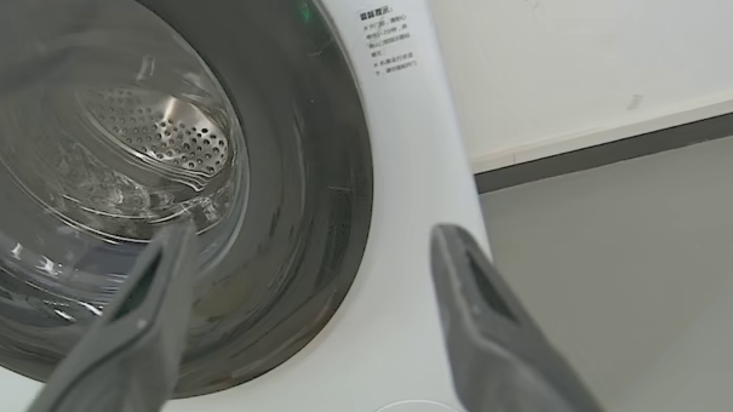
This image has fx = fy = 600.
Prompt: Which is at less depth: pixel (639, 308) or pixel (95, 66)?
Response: Pixel (95, 66).

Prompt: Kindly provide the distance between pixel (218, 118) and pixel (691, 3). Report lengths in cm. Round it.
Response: 82 cm.

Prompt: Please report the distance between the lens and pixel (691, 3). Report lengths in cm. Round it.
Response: 97 cm.

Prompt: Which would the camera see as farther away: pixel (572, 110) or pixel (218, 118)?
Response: Pixel (572, 110).

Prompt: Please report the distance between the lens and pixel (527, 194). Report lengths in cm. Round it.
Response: 111 cm.

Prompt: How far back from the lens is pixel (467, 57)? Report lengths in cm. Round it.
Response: 102 cm.

